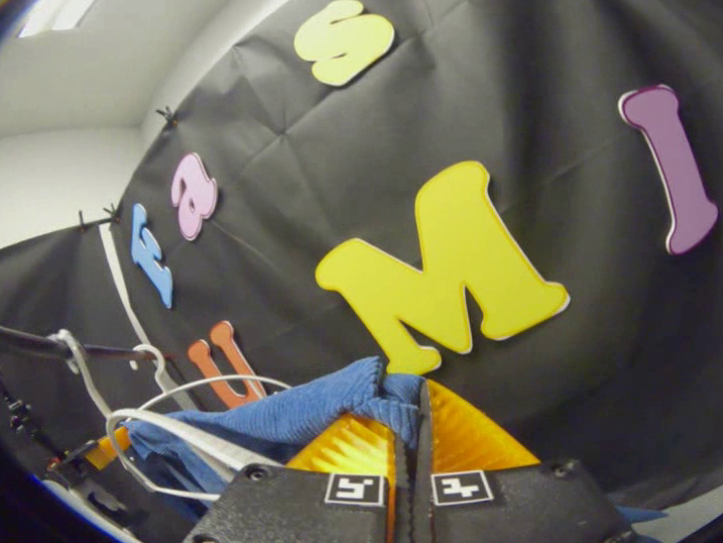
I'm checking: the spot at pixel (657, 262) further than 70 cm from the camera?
no
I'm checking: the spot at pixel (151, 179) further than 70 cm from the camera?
yes
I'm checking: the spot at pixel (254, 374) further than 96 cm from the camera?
no
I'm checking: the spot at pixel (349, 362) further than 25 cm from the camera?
yes
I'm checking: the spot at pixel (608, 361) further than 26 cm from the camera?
yes
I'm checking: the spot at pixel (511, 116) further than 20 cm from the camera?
yes
